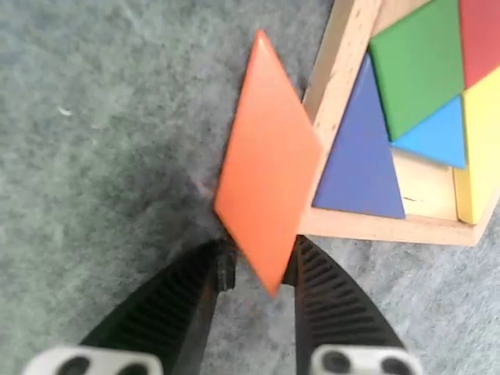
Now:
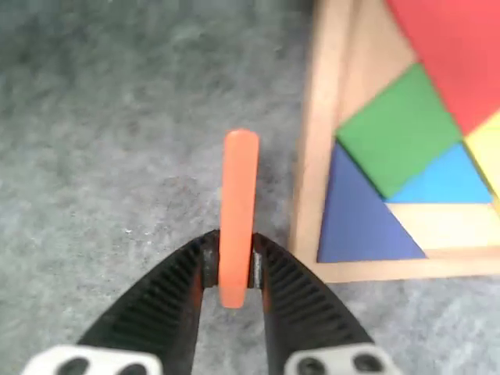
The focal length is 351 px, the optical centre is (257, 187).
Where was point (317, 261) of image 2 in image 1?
[312, 204]
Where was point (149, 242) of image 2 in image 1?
[89, 139]
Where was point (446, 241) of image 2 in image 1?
[415, 206]
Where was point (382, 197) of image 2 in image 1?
[390, 138]
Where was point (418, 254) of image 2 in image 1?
[399, 212]
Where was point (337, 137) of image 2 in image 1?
[369, 44]
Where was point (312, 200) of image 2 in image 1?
[326, 122]
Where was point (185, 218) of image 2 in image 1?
[156, 112]
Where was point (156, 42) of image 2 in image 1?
out of view
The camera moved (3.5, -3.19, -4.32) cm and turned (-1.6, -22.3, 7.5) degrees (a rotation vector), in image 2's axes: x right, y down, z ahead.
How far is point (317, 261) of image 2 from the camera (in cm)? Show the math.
In image 1: (312, 204)
Lens distortion: small
Corrected for the turn = (312, 204) rotated by (1.6, 22.3, -7.5) degrees = (471, 178)
Shift in x = 471 - 317 = 154 px
Pixels from centre = 471 - 257 = 214 px
Depth = (focal length * move right - pixels from centre * move ahead) / shift = (351 * 3.5 - 214 * (-4.32)) / 154 = (1228.5 - (-924.48)) / 154 = 2152.98 / 154 = 14.0 cm
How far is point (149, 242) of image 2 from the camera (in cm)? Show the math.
In image 1: (89, 139)
Lens distortion: small
Corrected for the turn = (89, 139) rotated by (1.6, 22.3, -7.5) degrees = (231, 146)
Shift in y = 146 - 242 = -96 px
Pixels from centre = 146 - 187 = -41 px
Depth = (focal length * move down - pixels from centre * move ahead) / shift = (351 * (-3.19) - (-41) * (-4.32)) / (-96) = (-1119.69 - 177.12) / (-96) = -1296.81 / (-96) = 13.5 cm
